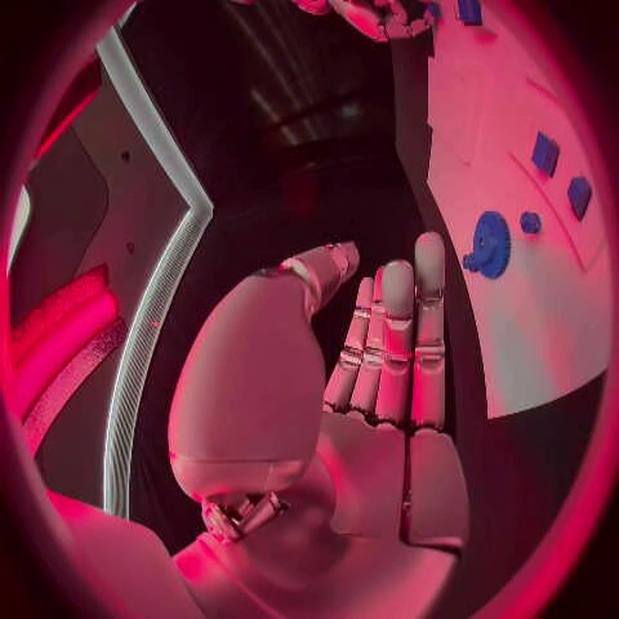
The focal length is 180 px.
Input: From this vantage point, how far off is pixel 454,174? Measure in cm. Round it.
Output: 19 cm
